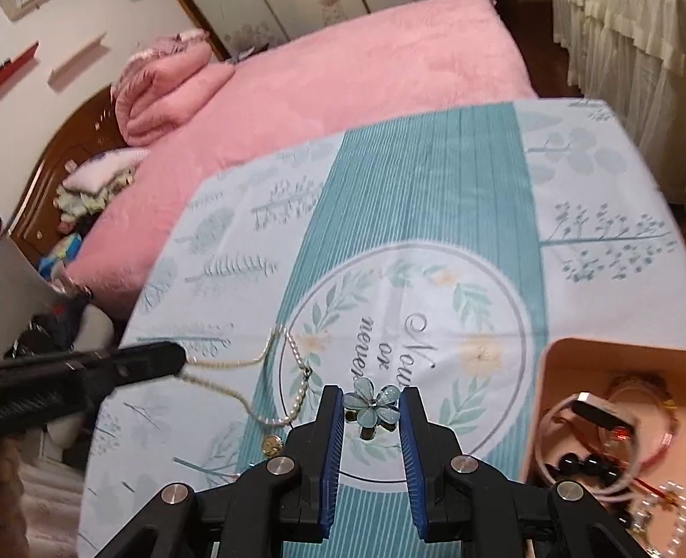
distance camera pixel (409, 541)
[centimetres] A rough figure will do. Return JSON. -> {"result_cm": 17}
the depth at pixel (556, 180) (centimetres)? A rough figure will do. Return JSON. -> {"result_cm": 28}
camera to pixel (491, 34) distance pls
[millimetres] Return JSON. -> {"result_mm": 827}
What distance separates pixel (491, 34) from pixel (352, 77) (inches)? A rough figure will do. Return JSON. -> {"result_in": 18}
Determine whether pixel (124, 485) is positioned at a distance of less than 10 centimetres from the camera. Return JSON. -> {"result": false}
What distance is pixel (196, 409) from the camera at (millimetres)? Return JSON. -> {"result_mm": 302}
